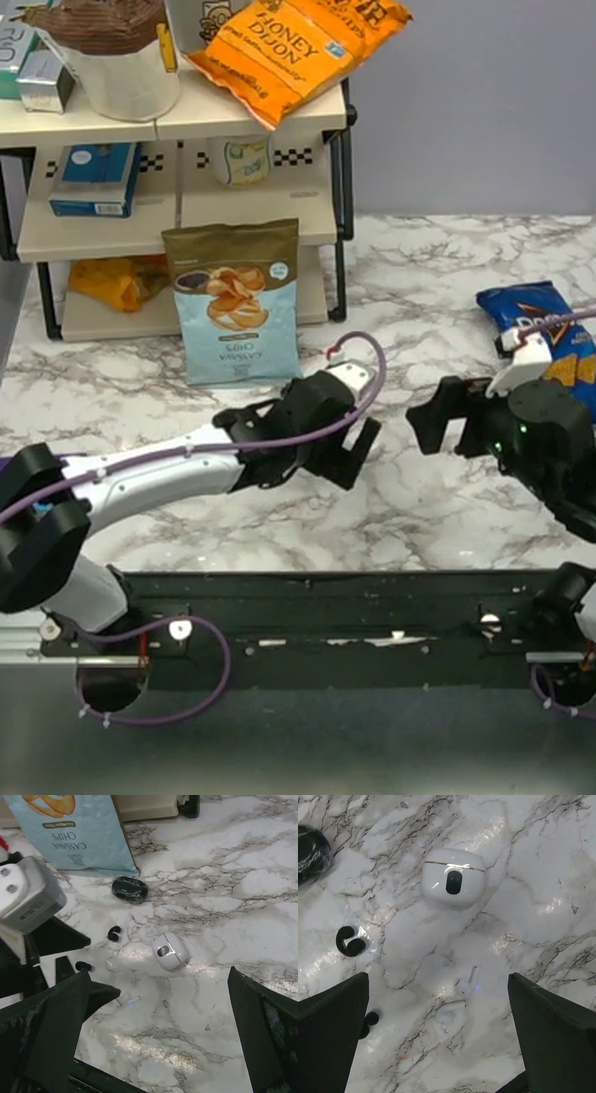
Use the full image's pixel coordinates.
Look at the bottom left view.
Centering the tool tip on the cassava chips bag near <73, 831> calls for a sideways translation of 13.8cm left.
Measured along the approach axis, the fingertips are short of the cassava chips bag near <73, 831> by 29.4cm.
